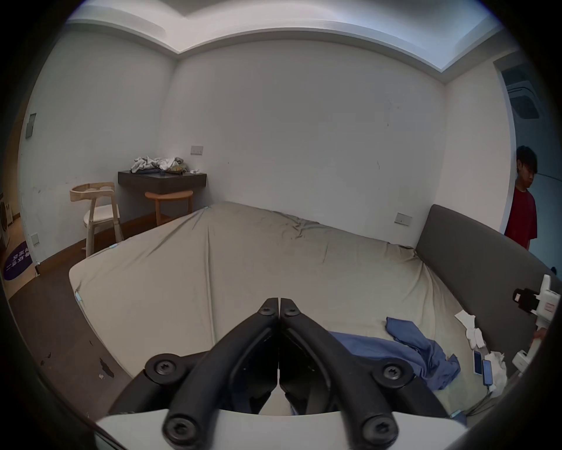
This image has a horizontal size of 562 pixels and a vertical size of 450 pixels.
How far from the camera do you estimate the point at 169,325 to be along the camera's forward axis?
34.9 cm

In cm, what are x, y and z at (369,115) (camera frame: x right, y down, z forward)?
(75.8, -94.7, 109.2)

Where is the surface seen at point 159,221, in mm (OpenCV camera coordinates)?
(-986, -36, 1113)

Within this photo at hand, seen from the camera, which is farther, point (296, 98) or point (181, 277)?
point (296, 98)

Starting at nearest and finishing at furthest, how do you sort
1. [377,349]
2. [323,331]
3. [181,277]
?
[323,331]
[377,349]
[181,277]

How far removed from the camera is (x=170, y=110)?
4.809 ft

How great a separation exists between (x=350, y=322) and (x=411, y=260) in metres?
1.011

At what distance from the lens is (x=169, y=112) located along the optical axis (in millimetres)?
1477

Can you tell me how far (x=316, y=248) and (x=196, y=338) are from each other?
2.676 ft

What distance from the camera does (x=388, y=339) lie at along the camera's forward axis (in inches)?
16.42

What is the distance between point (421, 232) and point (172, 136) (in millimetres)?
2933

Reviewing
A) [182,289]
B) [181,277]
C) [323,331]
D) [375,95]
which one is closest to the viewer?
[323,331]

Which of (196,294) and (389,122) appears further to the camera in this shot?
(389,122)

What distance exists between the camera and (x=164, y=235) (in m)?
0.787

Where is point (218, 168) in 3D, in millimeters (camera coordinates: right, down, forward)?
(-637, -581, 1562)

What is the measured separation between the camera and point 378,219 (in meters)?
1.340

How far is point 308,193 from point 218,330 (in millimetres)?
1261

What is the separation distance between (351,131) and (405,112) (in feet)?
1.952

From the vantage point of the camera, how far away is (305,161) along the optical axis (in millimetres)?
1357

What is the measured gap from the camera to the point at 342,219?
4.674 ft

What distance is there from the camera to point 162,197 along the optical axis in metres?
1.060

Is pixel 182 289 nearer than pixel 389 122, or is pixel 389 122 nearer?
pixel 182 289

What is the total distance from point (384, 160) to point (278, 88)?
114.4cm
